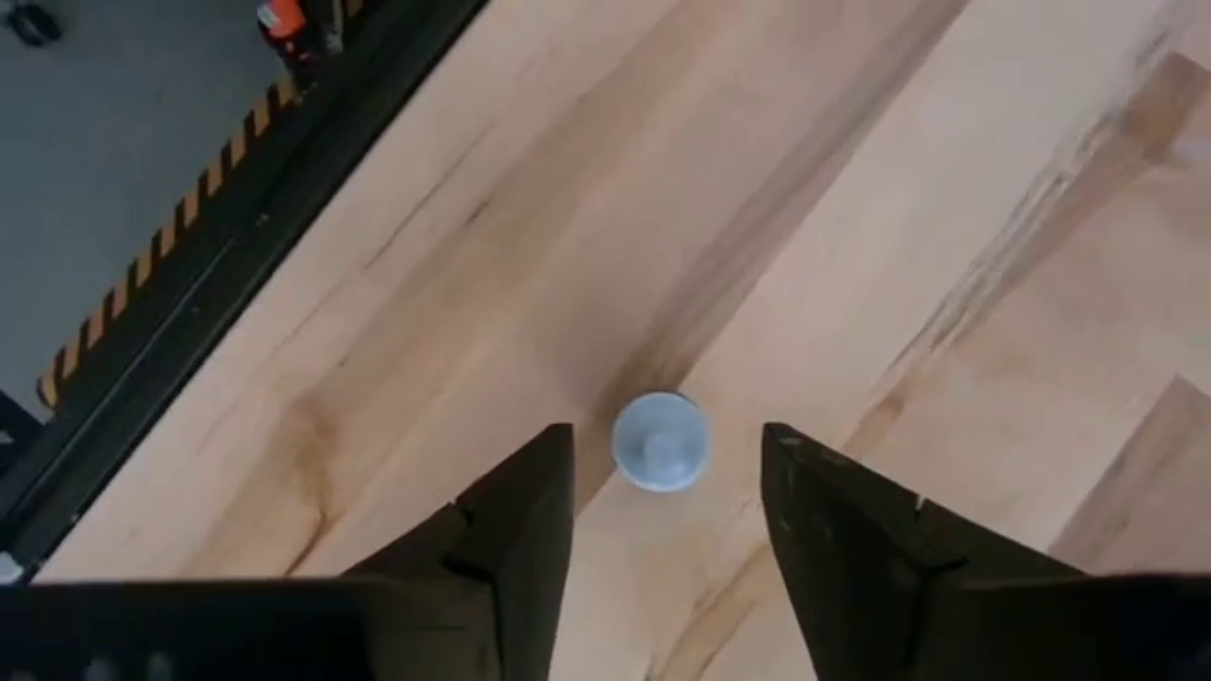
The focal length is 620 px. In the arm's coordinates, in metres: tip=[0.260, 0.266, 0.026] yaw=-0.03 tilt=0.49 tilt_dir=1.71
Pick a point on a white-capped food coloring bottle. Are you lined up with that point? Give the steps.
White-capped food coloring bottle: at (659, 441)
Where the gripper would land: (673, 448)
Offset right in the image ≈ -0.002 m
Offset up in the image ≈ 0.001 m
Image right, in the arm's axes = (cos(yaw), sin(yaw)) = (cos(-0.03), sin(-0.03)) = (1.000, -0.030)
Image up, in the arm's axes = (-sin(yaw), cos(yaw)) = (0.030, 1.000)
Move = offset right × image right + offset up × image up = -0.002 × (1.000, -0.030) + 0.001 × (0.030, 1.000) = (-0.002, 0.001) m
Target = tip + move = (0.260, 0.266) + (-0.002, 0.001) = (0.258, 0.267) m
Distance to move = √((-0.002)² + 0.001²) = 0.002 m
Lined up (within 0.02 m)? 0.002 < 0.02, so yes
